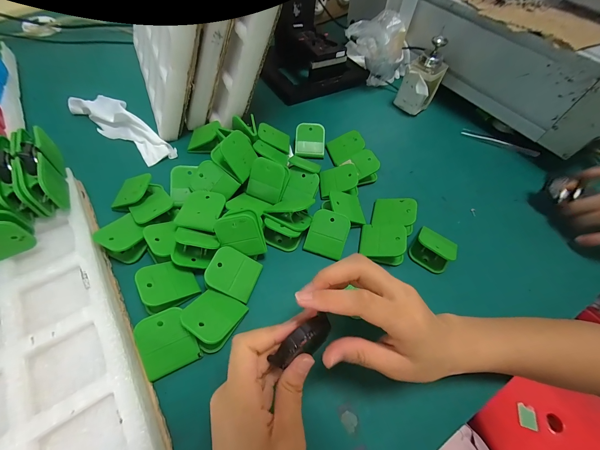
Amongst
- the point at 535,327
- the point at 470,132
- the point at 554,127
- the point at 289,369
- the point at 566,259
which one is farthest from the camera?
the point at 470,132

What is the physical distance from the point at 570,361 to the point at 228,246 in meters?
0.343

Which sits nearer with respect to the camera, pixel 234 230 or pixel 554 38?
pixel 234 230

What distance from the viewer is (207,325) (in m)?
0.239

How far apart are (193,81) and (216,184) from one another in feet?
0.517

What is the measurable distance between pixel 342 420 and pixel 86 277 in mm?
282

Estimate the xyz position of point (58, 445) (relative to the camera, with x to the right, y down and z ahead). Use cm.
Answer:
(-18.5, 16.8, 19.3)

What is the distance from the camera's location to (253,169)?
1.090 feet

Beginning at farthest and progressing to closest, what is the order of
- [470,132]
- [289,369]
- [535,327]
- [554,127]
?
[470,132]
[554,127]
[535,327]
[289,369]

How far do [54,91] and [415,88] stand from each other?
723mm

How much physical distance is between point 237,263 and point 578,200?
1.455ft

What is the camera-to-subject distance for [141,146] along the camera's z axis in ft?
1.289

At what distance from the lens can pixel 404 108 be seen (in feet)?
1.600

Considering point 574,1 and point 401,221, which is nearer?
point 401,221

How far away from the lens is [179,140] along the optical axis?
1.336 ft

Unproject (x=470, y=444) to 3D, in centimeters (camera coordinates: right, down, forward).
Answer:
(22.3, 28.7, 33.1)

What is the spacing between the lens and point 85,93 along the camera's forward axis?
56.9cm

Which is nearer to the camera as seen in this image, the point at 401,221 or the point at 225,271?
the point at 225,271

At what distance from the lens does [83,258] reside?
0.860ft

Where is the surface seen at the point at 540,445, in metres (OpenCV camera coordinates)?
(0.423, 0.389, 0.446)

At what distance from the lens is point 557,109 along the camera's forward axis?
0.368m

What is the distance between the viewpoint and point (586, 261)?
329mm

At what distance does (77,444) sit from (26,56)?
0.726 metres
